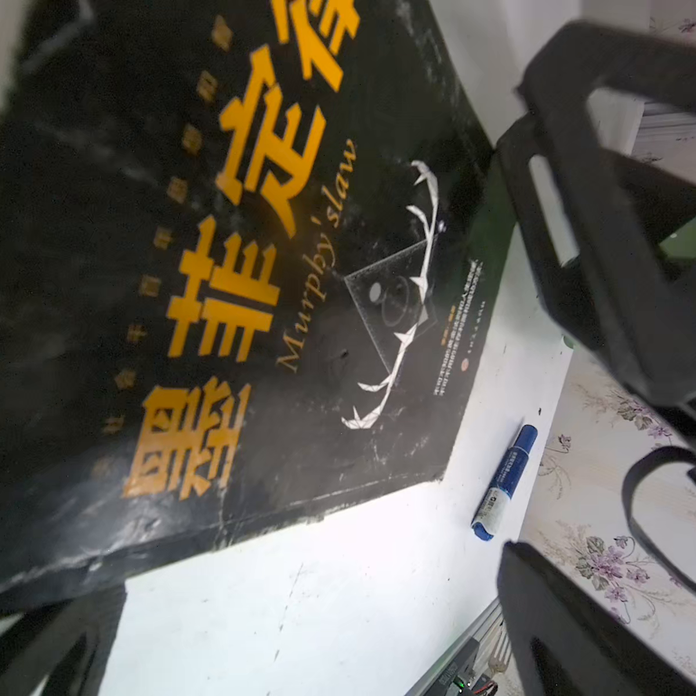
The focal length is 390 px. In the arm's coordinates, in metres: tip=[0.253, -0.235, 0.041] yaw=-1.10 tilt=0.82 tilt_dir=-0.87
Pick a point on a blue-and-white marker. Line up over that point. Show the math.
Blue-and-white marker: pixel (508, 474)
Going straight down, the gripper lands at: (250, 521)
Offset right in the picture: about 0.308 m
Offset up in the picture: about -0.144 m, after correcting for the viewing angle (in raw pixels, the point is above the landing spot)
Picture right, in the arm's axes = (cos(yaw), sin(yaw)) = (cos(-1.10), sin(-1.10)) = (0.454, -0.891)
Picture up, in the arm's axes = (-sin(yaw), cos(yaw)) = (0.891, 0.454)
Move = offset right * picture right + offset up * picture up = 0.308 * (0.454, -0.891) + (-0.144) * (0.891, 0.454) = (0.012, -0.340) m
New position = tip + move = (0.253, -0.235) + (0.012, -0.340) = (0.265, -0.575) m
Length of the move = sqrt(0.012^2 + (-0.340)^2) = 0.340 m
Lined up before moving (within 0.02 m)? 0.340 >= 0.02, so no
